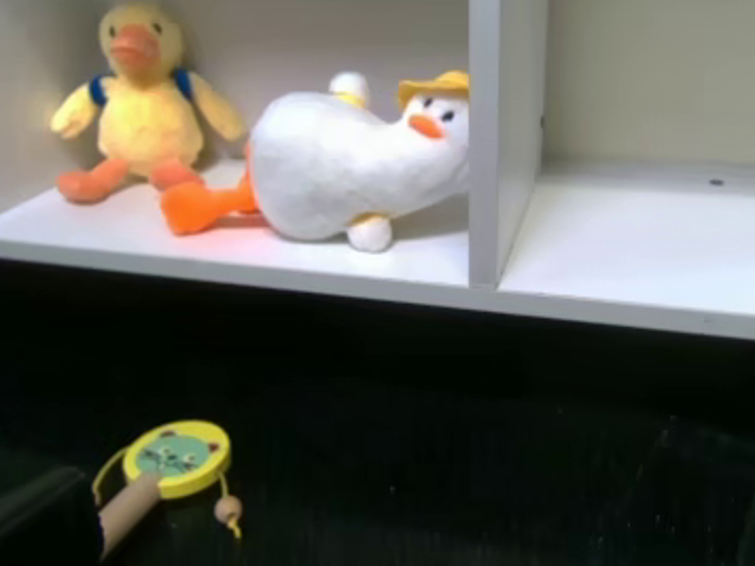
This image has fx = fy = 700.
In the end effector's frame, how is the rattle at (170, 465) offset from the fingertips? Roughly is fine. Shift 13 cm left, 16 cm down and 17 cm forward.
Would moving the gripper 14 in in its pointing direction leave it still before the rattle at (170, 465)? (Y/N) N
